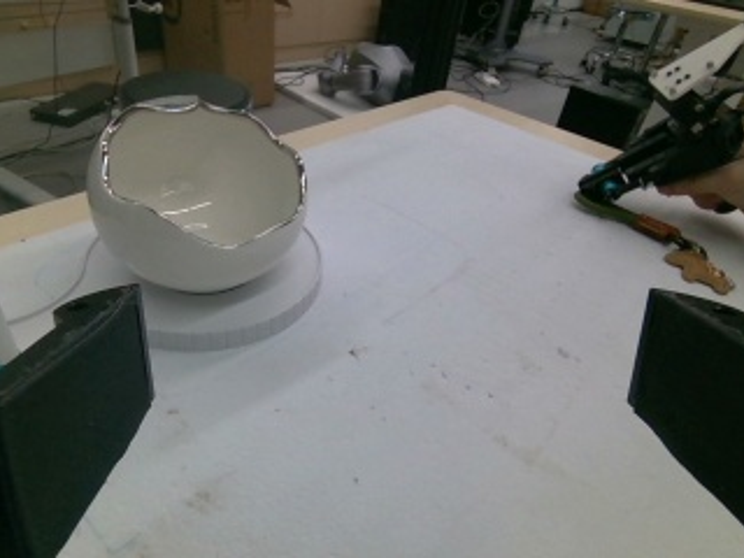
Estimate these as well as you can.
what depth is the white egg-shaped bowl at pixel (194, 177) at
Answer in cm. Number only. 36
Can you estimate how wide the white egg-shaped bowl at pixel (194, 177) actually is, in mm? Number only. 128
